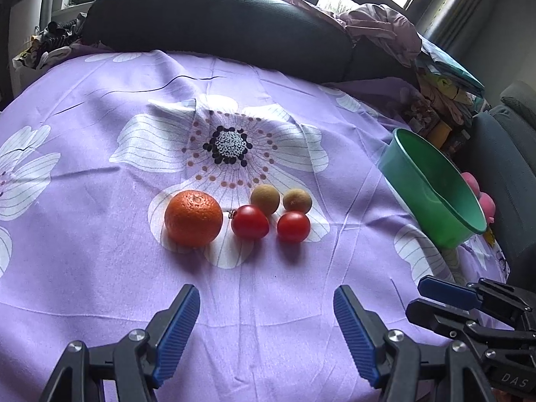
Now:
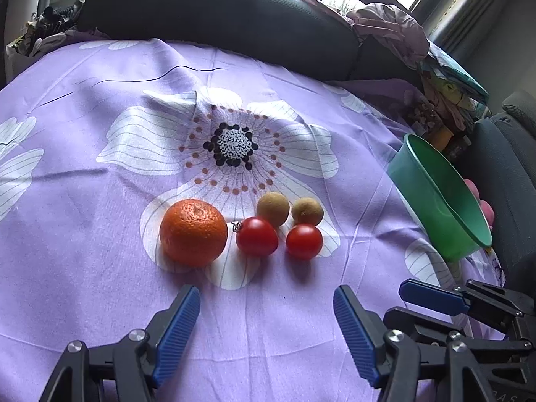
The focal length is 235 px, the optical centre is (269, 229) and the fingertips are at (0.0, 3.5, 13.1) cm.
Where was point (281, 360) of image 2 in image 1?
[270, 330]
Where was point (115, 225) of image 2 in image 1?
[127, 212]
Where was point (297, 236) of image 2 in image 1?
[286, 222]
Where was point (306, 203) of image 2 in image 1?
[295, 193]
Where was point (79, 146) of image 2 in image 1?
[93, 149]
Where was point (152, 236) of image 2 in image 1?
[158, 222]
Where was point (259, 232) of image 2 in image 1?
[251, 218]
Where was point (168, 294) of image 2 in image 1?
[171, 269]
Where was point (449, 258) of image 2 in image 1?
[443, 245]
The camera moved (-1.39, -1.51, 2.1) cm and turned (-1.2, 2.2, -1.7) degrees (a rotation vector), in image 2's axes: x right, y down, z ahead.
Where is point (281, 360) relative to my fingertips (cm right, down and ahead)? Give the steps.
Match in image 1: (270, 330)
Lens distortion: too large to triangulate
Estimated depth: about 12.1 cm
Right of the camera: about 0.7 cm
Down from the camera: about 7.7 cm
Offset = (right, down, depth) - fingertips = (0.7, 7.7, 12.1) - (0.0, 3.5, 13.1) = (0.7, 4.2, -1.0) cm
Between the fingers? no
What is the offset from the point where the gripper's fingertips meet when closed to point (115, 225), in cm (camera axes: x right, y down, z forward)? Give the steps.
Match in image 1: (127, 212)
Lens distortion: too large to triangulate
Estimated depth: about 11.4 cm
Right of the camera: about -8.9 cm
Down from the camera: about -0.2 cm
Offset = (right, down, depth) - fingertips = (-8.9, -0.2, 11.4) - (0.0, 3.5, 13.1) = (-8.9, -3.7, -1.7) cm
Between the fingers? no
